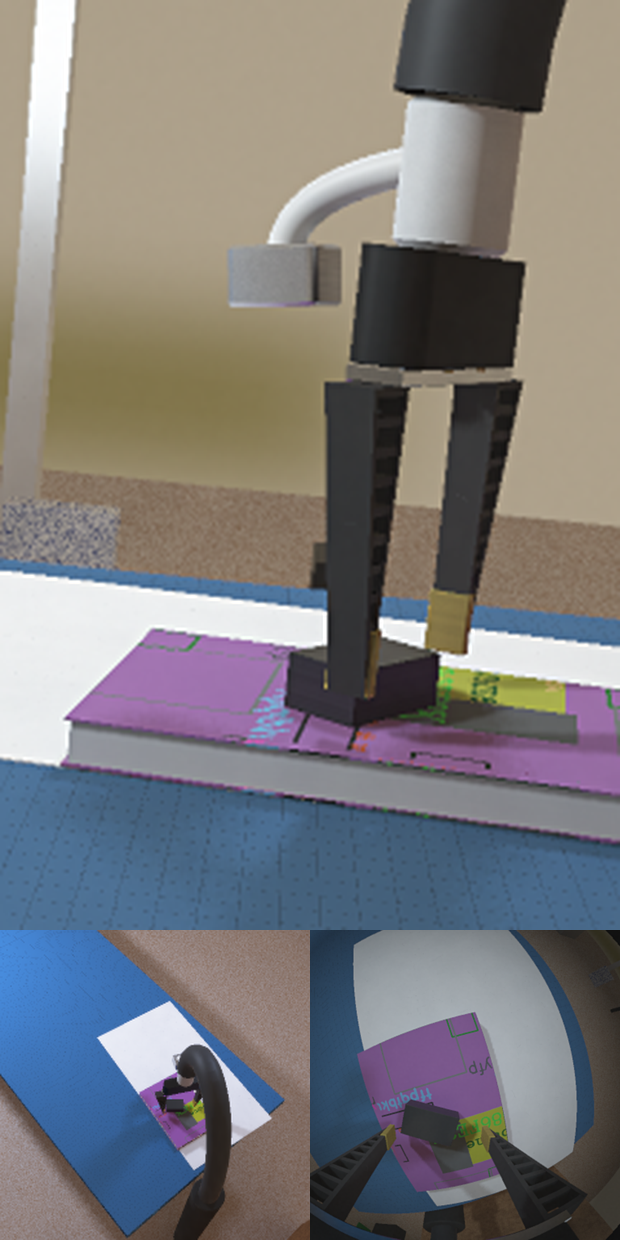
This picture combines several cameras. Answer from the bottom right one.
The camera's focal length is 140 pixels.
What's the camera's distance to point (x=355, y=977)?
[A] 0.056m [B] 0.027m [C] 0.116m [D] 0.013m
[C]
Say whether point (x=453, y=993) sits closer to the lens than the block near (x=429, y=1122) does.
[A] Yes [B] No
[B]
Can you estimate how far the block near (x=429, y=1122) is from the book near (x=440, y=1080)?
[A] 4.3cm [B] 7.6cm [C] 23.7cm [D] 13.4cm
[A]
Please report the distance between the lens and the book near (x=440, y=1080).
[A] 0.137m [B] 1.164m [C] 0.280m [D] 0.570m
[A]
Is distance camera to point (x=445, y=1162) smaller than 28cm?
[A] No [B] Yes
[B]
